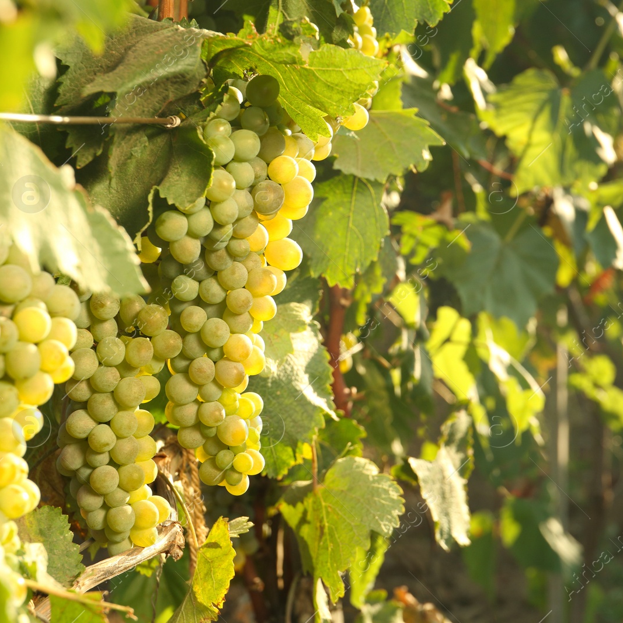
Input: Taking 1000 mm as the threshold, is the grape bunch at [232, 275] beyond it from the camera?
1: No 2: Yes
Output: 1
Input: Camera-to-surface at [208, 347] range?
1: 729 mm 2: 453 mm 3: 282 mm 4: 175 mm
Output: 2
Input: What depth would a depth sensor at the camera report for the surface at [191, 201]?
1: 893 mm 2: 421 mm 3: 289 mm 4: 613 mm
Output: 2
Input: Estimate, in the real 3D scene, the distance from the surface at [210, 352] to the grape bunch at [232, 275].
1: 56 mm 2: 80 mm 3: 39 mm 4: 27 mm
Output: 3
